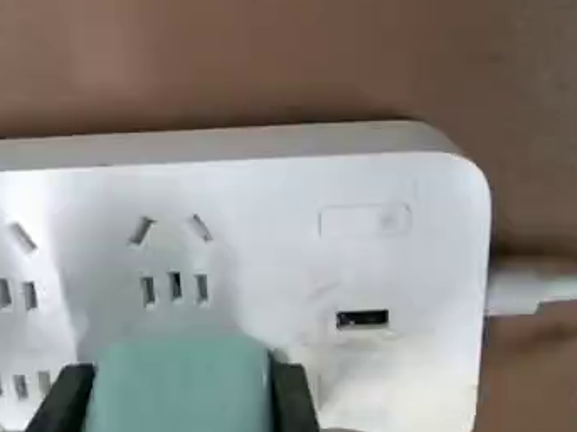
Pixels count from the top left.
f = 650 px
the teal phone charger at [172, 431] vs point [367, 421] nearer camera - The teal phone charger at [172, 431].
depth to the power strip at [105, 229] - 146 mm.
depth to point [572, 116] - 176 mm.
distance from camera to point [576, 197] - 185 mm.
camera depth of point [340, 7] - 159 mm.
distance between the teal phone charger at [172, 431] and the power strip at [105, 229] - 47 mm.
